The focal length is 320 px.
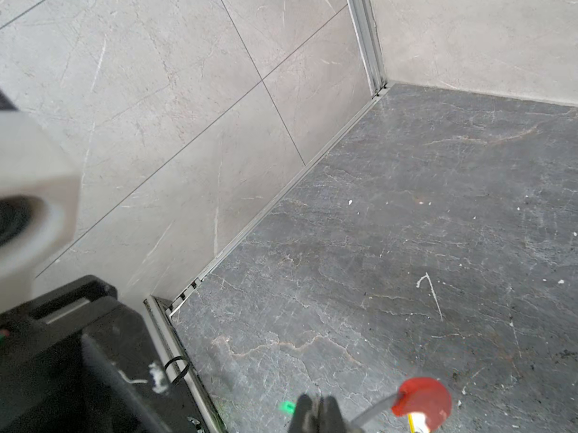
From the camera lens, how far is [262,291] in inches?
21.98

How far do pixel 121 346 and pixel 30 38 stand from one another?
518mm

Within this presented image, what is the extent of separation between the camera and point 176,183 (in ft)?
2.11

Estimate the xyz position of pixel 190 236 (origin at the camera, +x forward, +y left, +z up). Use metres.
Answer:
(0.696, 0.205, -0.042)

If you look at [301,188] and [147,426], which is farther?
[301,188]

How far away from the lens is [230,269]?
2.070 feet

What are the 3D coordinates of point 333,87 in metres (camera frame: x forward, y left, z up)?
(0.773, -0.110, 0.291)

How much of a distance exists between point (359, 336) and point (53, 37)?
57.4 centimetres

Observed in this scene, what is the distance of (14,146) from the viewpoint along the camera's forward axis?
0.238 feet

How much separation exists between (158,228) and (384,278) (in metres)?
0.45

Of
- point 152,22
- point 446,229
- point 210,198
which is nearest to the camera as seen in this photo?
point 446,229

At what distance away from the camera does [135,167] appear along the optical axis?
59.4cm

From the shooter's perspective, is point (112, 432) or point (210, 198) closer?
point (112, 432)

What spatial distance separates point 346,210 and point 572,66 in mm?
424

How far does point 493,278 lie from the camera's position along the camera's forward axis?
1.272 ft

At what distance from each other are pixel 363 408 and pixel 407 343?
0.09m

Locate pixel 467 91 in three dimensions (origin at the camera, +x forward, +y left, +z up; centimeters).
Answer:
(62.7, -36.6, 23.9)

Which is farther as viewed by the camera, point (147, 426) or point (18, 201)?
point (147, 426)

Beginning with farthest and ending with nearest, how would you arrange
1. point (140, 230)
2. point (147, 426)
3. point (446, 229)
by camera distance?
point (140, 230) > point (446, 229) > point (147, 426)

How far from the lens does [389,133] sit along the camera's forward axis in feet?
2.17

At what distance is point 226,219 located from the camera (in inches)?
28.70

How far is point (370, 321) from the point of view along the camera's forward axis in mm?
432

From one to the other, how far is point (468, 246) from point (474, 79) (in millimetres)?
377
